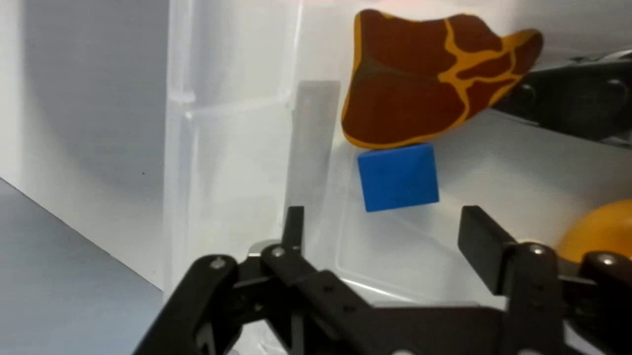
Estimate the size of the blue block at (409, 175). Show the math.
Actual size ≈ 3.7 cm
Opposite edges: (361, 183), (436, 172)
Apparent size = √((436 - 361)² + (183 - 172)²) = 76 px
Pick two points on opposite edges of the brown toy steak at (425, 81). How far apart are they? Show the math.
Actual size ≈ 7.2 cm
Opposite edges: (351, 77), (512, 86)
Apparent size = √((512 - 351)² + (86 - 77)²) = 161 px
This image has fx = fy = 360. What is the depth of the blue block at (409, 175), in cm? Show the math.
Distance = focal length × actual size / apparent size = 360 × 3.7 / 76 = 17.5 cm
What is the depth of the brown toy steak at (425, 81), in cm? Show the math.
Distance = focal length × actual size / apparent size = 360 × 7.2 / 161 = 16.1 cm
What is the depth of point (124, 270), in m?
0.336
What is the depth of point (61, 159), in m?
0.321
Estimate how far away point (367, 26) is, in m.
0.173
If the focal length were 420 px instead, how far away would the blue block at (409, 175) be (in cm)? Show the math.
Distance = focal length × actual size / apparent size = 420 × 3.7 / 76 = 20.4 cm
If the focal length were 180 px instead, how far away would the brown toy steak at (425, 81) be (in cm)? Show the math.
Distance = focal length × actual size / apparent size = 180 × 7.2 / 161 = 8.0 cm
